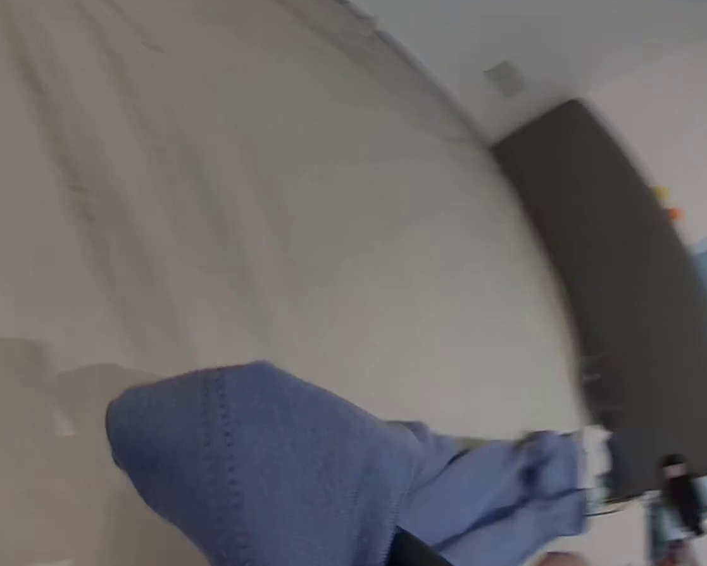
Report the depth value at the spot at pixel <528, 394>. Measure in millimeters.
559 mm
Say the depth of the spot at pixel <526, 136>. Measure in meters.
1.42 m
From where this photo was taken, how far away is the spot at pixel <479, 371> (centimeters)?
45 cm
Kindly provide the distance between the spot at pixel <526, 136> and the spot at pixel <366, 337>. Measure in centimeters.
151 cm
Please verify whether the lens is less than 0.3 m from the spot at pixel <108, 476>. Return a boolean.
true
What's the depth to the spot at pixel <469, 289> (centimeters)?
54 cm
